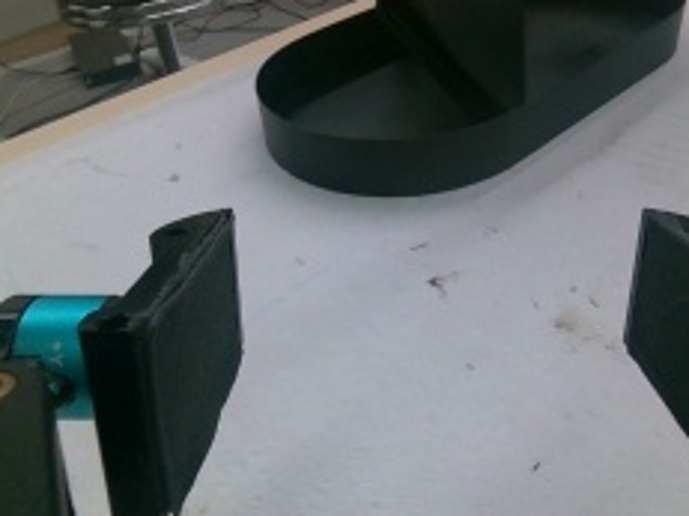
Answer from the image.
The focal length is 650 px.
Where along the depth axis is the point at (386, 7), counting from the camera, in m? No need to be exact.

0.29 metres from the camera.

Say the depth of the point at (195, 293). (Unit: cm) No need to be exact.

9 centimetres or so.

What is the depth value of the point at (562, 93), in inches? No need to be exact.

12 inches.

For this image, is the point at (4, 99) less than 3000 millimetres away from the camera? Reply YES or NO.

YES

